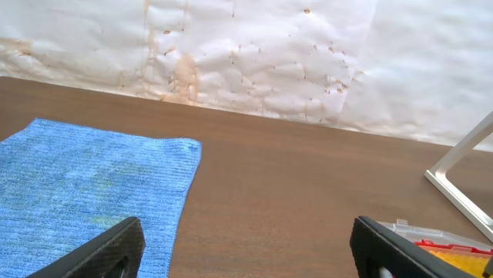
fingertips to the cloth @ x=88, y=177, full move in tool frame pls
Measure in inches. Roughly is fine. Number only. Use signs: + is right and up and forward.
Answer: -9, -5, 8
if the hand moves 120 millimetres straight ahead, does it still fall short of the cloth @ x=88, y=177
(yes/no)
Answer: yes
